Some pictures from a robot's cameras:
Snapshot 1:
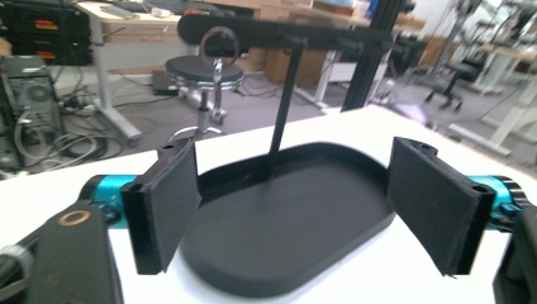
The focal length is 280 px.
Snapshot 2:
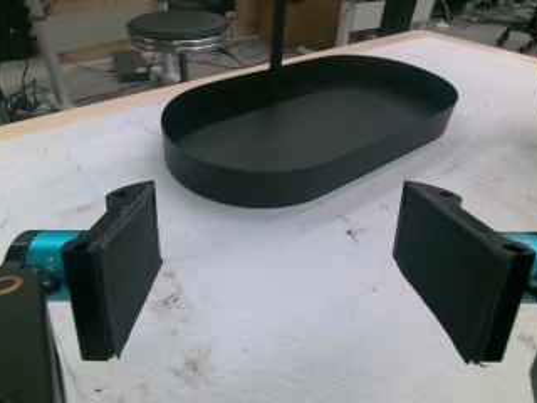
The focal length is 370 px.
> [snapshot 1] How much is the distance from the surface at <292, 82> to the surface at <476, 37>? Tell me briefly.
It comes to 471 centimeters.
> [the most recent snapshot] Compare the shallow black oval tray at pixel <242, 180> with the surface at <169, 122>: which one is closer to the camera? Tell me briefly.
The shallow black oval tray at pixel <242, 180>, it seems.
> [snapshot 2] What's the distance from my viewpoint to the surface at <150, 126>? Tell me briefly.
The surface at <150, 126> sits about 33 centimeters away.
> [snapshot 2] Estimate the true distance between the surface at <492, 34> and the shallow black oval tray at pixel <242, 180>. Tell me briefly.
Roughly 373 centimeters.
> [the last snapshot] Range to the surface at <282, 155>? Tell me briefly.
About 31 centimeters.
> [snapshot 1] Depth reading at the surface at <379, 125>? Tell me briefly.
That's 60 centimeters.
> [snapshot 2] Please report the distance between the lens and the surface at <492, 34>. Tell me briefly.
Approximately 315 centimeters.
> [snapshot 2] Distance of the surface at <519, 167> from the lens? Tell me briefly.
Close to 32 centimeters.
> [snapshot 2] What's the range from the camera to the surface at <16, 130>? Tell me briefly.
Looks like 31 centimeters.
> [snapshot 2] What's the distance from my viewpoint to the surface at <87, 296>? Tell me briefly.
I'd say 7 centimeters.
